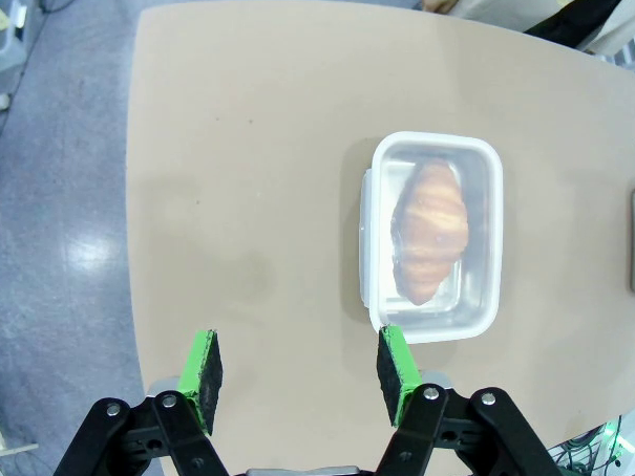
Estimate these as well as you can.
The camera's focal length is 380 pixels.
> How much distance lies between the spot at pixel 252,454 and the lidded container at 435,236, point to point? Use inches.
About 12.5 inches.
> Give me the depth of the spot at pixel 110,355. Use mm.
I'd say 1185 millimeters.
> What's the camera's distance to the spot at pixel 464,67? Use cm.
I'd estimate 38.5 centimeters.
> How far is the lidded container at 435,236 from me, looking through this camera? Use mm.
Estimated at 381 millimeters.
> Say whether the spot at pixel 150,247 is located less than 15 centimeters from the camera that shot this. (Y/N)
N
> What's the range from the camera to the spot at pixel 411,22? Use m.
The depth is 0.374 meters.
